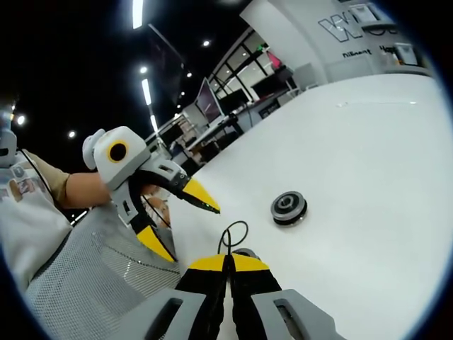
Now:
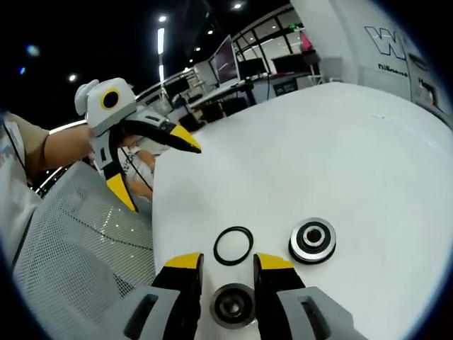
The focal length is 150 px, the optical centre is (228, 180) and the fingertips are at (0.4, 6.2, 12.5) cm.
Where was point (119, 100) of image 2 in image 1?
[128, 151]
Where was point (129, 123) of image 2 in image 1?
[144, 174]
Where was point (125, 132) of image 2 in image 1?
[143, 182]
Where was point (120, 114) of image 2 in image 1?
[133, 164]
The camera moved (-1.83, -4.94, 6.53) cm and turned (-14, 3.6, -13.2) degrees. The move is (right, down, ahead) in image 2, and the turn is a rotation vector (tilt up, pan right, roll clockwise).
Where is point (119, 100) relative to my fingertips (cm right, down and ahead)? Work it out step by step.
Same point in image 1: (128, 151)
Lens distortion: too large to triangulate
Depth by eye ≈ 13.5 cm
Right of the camera ≈ -13.9 cm
Down from the camera ≈ -10.2 cm
From the fingertips = (right, down, depth) − fingertips = (-13.9, -10.2, 13.5) − (0.4, 6.2, 12.5) = (-14.3, -16.4, 1.0) cm
Between the fingers? no
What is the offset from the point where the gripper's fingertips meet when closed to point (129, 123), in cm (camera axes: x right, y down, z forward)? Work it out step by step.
Same point in image 1: (144, 174)
Lens distortion: too large to triangulate
Depth by eye ≈ 16.4 cm
Right of the camera ≈ -13.6 cm
Down from the camera ≈ -7.8 cm
From the fingertips = (right, down, depth) − fingertips = (-13.6, -7.8, 16.4) − (0.4, 6.2, 12.5) = (-14.0, -14.0, 3.9) cm
Between the fingers? no
